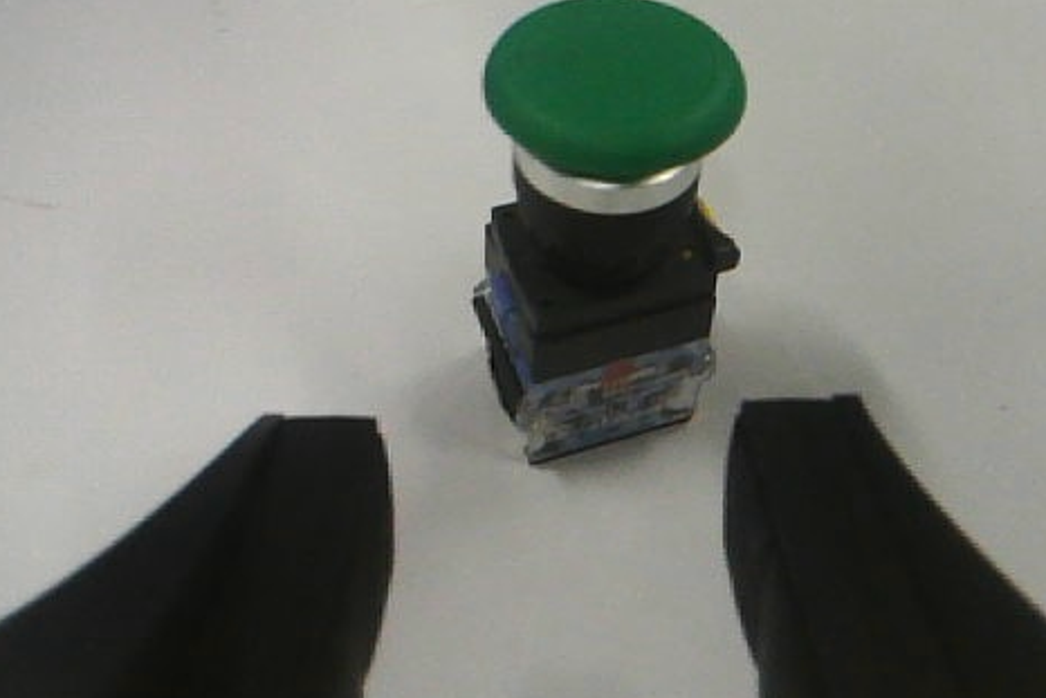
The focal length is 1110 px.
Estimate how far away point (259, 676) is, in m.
0.081
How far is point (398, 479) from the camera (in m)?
0.202
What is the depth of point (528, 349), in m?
0.177
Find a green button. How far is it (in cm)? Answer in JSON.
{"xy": [616, 86], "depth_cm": 16.0}
